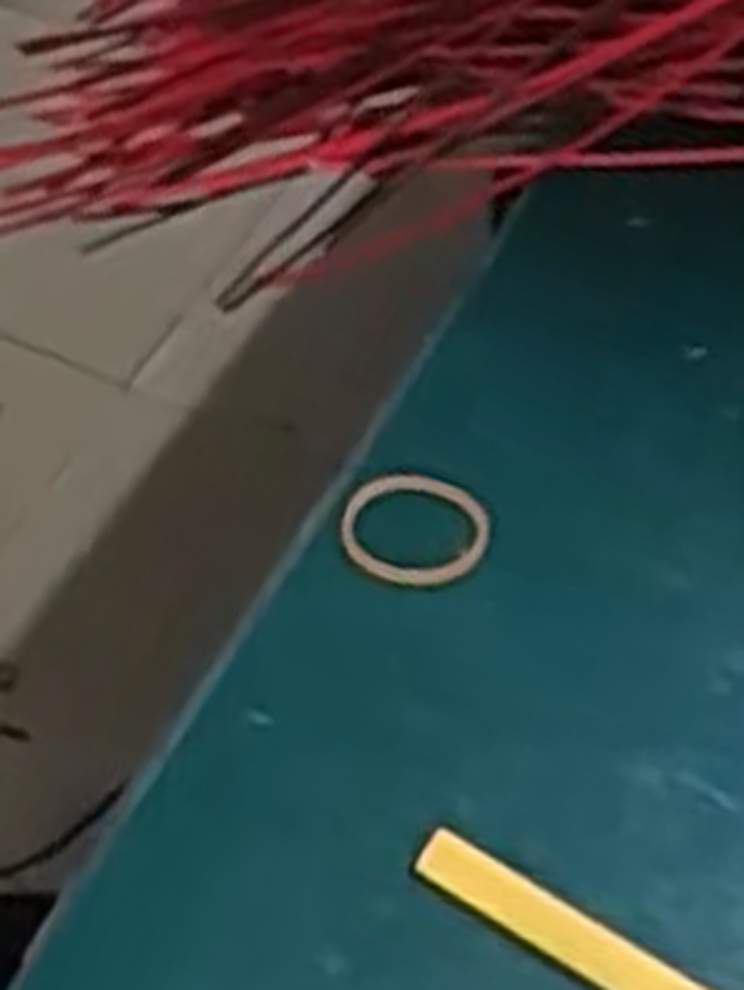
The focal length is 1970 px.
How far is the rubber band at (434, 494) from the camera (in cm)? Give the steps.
Endpoints: (336, 530), (492, 530)
Physical size: about 3.2 cm
Apparent size = 492 - 336 = 156 px
Distance from the camera = focal length * physical size / apparent size = 1970 * 3.2 / 156 = 40.4 cm
